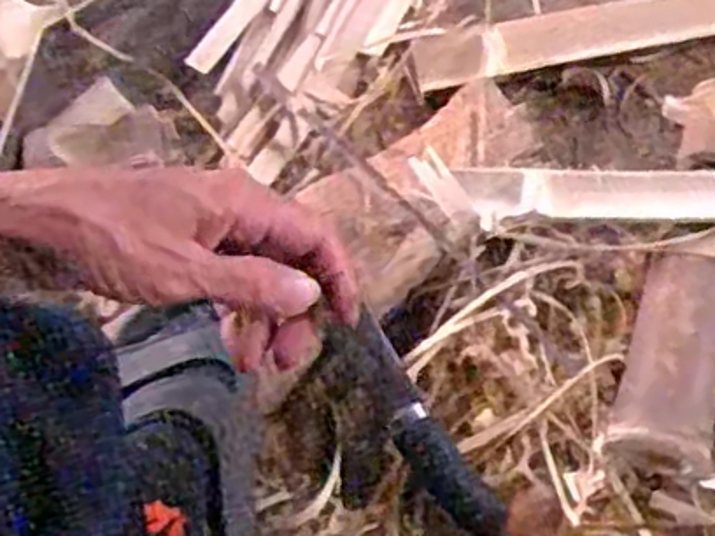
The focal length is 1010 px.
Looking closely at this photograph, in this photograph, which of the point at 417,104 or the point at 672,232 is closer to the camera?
the point at 672,232

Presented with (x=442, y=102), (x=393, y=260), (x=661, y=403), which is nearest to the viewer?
(x=661, y=403)

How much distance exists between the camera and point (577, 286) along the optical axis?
0.773 metres

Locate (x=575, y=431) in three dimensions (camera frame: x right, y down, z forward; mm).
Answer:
(157, 117, 726)

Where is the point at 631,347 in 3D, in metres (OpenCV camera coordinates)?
(0.200, 0.059, 0.727)

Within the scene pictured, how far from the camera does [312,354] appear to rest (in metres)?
0.750

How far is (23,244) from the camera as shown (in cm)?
42.0

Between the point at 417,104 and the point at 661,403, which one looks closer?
the point at 661,403

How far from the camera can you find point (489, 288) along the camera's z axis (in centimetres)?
77.1

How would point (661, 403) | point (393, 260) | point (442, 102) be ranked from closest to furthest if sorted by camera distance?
1. point (661, 403)
2. point (393, 260)
3. point (442, 102)

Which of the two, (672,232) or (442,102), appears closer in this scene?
(672,232)

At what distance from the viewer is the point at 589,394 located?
725 millimetres

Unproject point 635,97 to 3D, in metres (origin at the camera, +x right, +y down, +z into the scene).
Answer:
(0.244, -0.149, 0.855)

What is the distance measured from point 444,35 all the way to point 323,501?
0.400 m

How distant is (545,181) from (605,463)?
8.06 inches

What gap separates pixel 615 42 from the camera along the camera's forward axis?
0.854 m

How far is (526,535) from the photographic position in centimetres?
71.7

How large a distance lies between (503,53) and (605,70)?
0.301 feet

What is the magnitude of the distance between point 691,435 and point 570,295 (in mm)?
140

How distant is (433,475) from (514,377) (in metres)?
0.090

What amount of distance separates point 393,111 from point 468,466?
31.2cm

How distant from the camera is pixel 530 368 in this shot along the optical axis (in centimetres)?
75.0

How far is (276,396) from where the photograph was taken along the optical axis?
0.754 meters
